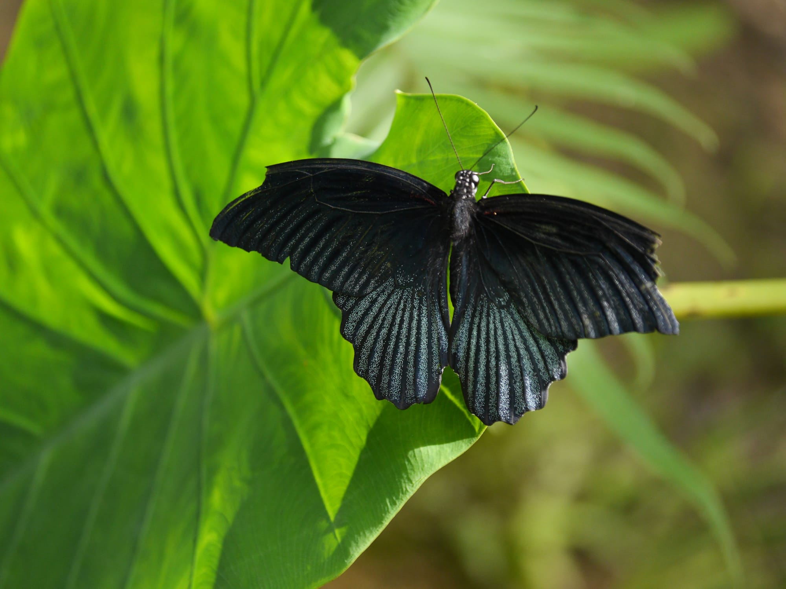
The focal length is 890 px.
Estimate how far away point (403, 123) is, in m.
0.230
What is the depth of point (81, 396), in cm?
29.8
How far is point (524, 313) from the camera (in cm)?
22.1
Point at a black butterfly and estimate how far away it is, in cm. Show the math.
Pixel: (489, 276)
Endpoints: (216, 216), (675, 330)
Apparent size = √((675 − 216)² + (330 − 216)²) = 473 px
True size ≈ 11.8 cm
Depth = focal length × true size ÷ apparent size = 890 × 11.8 ÷ 473 = 22.2 cm
